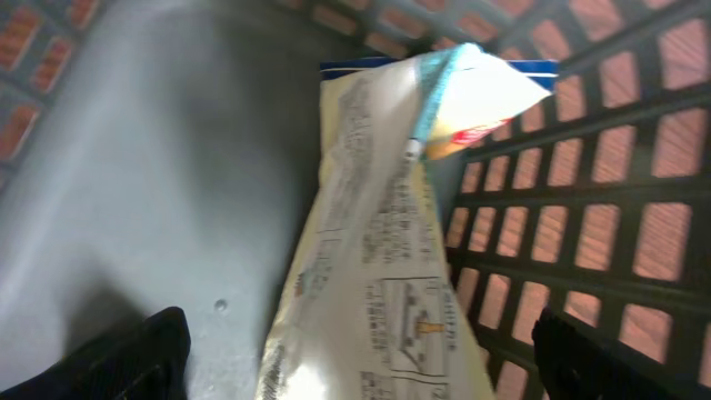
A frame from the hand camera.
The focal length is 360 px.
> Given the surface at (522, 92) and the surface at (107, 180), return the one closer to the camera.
the surface at (522, 92)
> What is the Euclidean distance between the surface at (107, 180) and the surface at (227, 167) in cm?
6.4 cm
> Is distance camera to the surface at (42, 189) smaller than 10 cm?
nope
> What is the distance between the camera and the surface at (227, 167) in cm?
21.7 cm
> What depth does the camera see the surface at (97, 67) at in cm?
19.5 cm
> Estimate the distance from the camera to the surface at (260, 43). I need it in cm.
22.6 cm
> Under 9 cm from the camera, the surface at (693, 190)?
nope
